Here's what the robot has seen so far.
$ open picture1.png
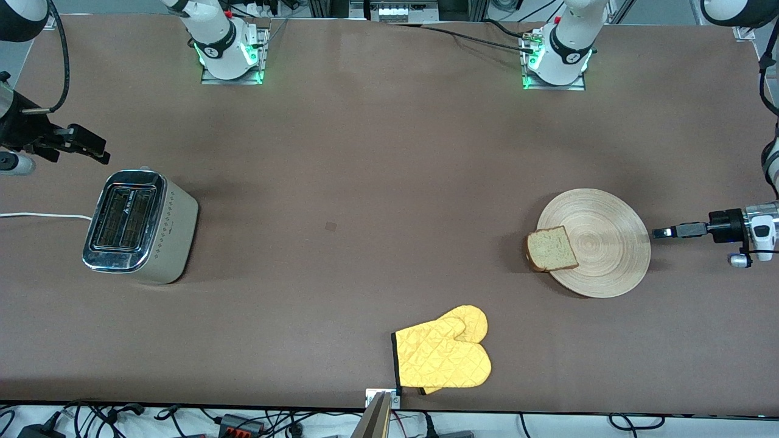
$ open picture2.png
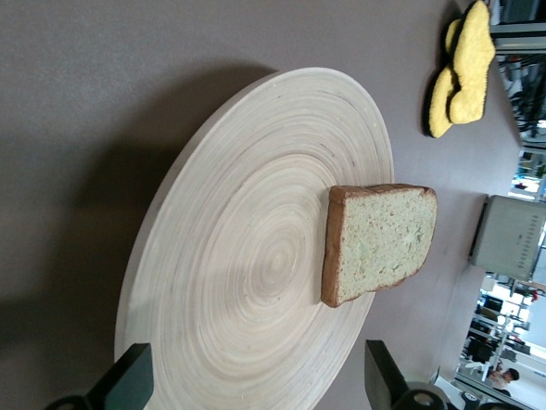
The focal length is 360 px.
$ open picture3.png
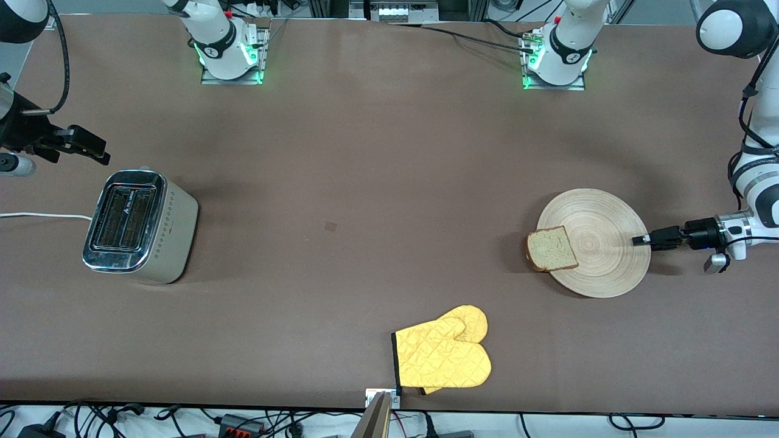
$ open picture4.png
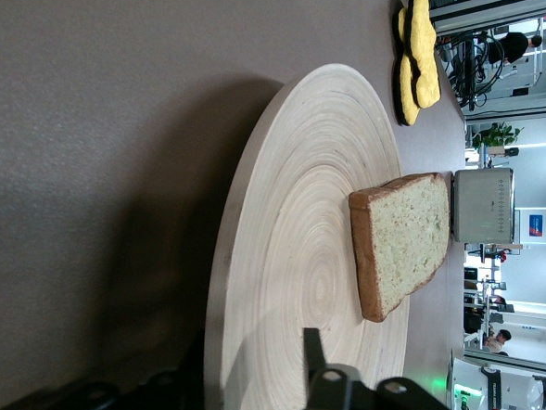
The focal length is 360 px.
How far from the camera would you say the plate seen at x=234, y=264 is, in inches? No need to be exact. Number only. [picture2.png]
10
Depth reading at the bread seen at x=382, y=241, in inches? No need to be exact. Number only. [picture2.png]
14
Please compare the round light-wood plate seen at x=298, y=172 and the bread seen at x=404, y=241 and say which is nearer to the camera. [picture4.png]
round light-wood plate
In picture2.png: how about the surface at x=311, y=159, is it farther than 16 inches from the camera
No
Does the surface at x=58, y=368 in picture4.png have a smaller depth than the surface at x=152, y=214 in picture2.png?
Yes
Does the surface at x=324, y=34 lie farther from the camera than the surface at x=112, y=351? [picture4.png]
Yes
